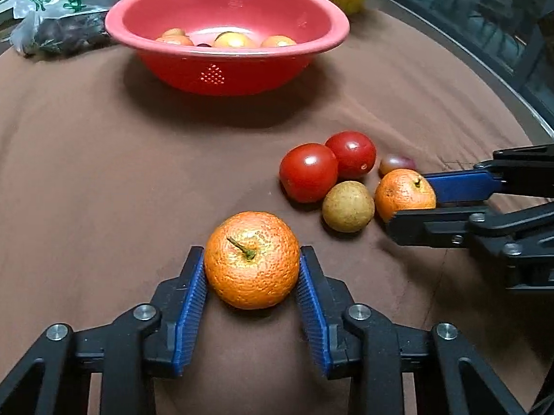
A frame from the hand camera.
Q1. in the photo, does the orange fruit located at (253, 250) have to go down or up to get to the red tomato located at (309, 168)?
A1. Up

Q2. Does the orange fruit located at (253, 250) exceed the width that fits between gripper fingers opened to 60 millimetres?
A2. No

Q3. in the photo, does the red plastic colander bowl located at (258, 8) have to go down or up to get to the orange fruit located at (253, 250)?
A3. Down

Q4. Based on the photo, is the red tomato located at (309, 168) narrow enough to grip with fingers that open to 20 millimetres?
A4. No

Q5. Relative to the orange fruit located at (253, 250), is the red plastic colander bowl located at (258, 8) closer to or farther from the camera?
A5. Farther

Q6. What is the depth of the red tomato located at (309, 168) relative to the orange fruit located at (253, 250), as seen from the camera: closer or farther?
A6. Farther

